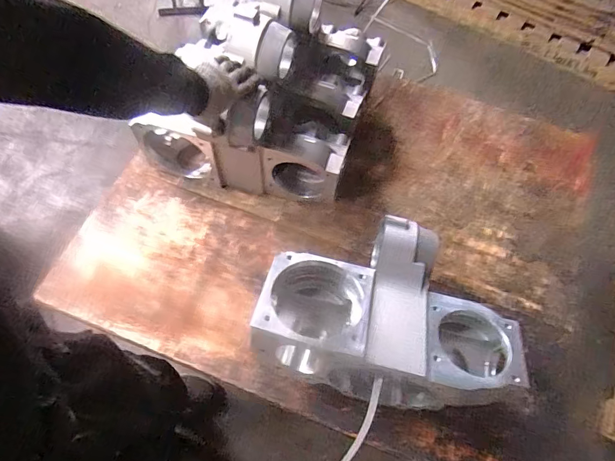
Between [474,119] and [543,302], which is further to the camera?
[474,119]

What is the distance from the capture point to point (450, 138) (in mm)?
1063

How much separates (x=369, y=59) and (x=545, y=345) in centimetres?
74.7

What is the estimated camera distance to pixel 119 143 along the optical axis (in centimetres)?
158.4

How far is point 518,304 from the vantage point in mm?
876

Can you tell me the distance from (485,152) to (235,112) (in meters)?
0.683

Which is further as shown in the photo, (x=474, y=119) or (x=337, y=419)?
(x=474, y=119)

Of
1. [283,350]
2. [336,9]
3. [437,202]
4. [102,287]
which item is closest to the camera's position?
[283,350]

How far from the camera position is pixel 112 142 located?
1579 mm

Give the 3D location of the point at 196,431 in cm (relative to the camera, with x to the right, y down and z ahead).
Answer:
(-31.0, 56.0, 113.2)

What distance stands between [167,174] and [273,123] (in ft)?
1.028

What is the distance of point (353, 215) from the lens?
0.955 m

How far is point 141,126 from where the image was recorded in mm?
866

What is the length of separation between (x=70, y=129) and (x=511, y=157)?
5.158 feet

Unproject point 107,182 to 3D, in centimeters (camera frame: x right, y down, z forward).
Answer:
(-75.6, -18.1, 153.7)

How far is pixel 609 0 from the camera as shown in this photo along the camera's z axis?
164.0cm

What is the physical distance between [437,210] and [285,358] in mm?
525

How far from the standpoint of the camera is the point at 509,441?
75.8cm

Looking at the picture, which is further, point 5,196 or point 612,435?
point 5,196

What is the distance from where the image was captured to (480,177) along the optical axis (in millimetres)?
1012

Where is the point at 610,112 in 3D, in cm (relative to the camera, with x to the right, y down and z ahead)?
(136.5, -53.3, 183.4)

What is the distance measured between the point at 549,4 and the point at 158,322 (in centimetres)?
202.9

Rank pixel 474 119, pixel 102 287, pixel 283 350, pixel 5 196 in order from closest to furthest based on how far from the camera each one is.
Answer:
pixel 283 350
pixel 102 287
pixel 474 119
pixel 5 196
